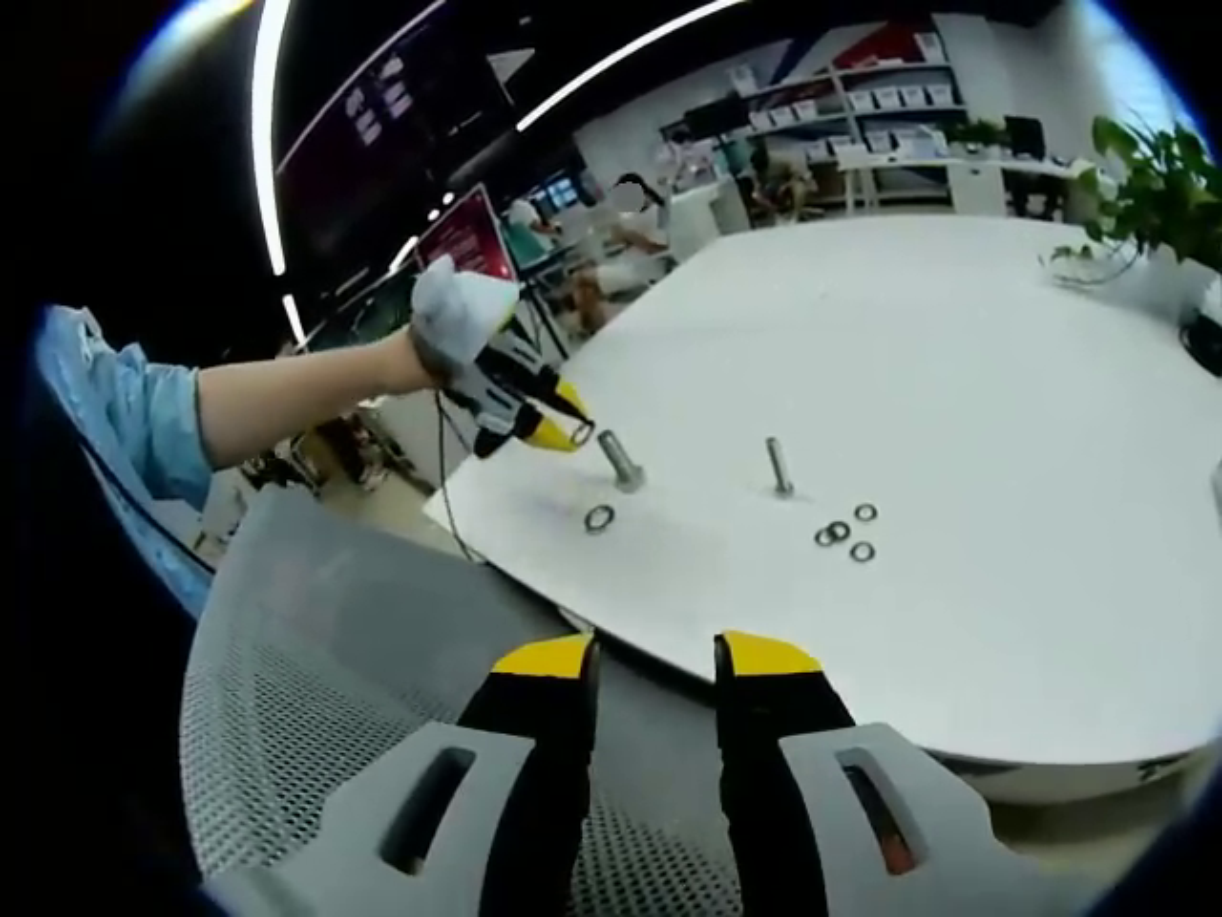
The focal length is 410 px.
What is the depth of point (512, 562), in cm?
41.6
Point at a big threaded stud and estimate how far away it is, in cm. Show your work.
Position in the image: (619, 461)
Edge pixels: (598, 436), (638, 487)
Size in the image = √((638 - 598)² + (487 - 436)²) = 65 px
Actual size ≈ 7.0 cm
Depth = focal length × actual size / size in the image = 410 × 7.0 / 65 = 44.2 cm
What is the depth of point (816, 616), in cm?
24.1
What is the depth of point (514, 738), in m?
0.061
